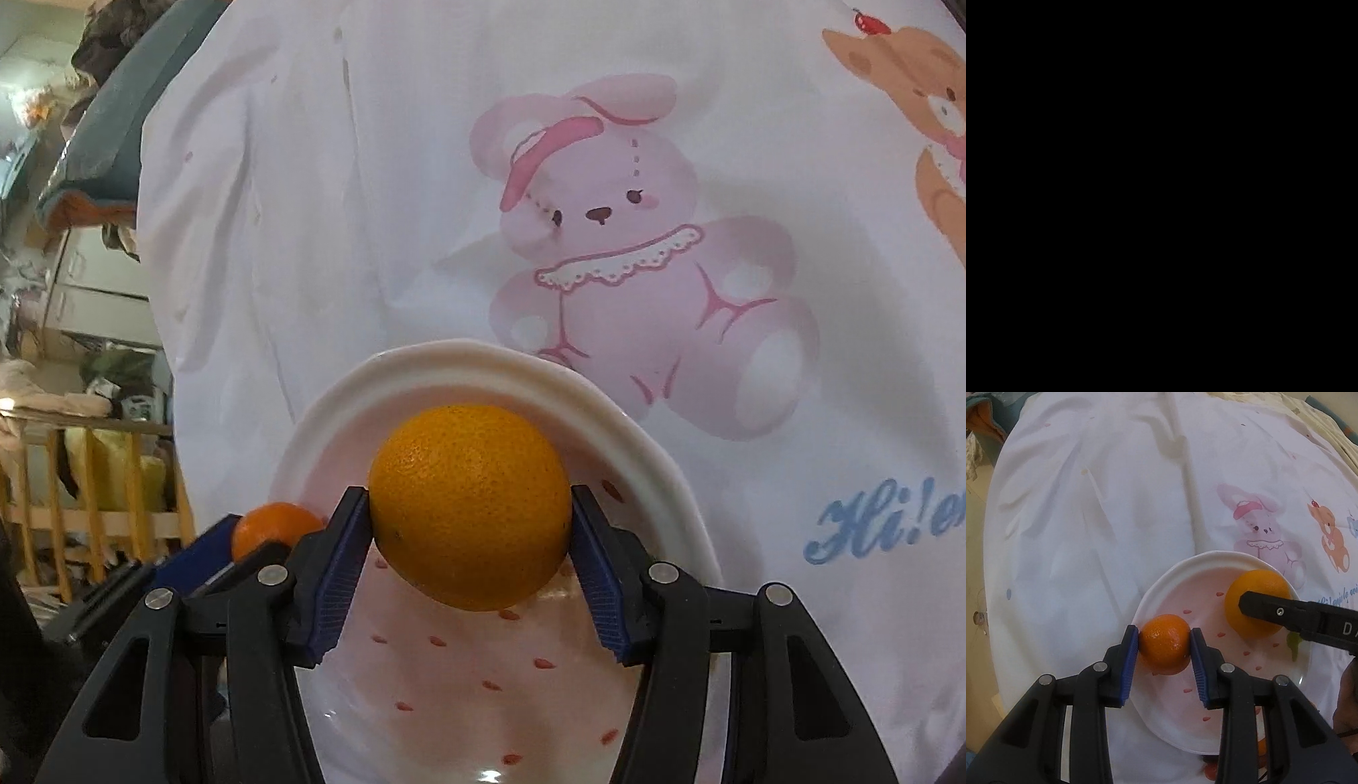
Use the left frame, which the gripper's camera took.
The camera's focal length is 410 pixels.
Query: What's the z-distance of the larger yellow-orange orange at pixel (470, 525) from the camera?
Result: 0.094 m
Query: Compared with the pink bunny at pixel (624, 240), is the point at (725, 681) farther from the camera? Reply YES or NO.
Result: NO
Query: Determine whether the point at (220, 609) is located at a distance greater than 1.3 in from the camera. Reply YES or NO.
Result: YES
